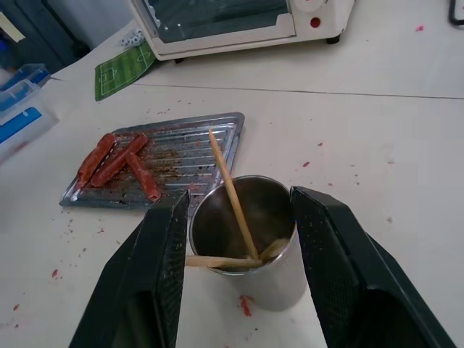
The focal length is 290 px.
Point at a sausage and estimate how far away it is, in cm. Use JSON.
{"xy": [110, 170], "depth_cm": 35.7}
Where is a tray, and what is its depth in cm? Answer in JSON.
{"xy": [177, 155], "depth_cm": 34.9}
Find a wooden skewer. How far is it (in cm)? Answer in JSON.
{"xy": [225, 172], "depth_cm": 18.9}
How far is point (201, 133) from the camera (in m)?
0.36
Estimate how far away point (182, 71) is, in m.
0.52
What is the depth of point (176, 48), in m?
0.48
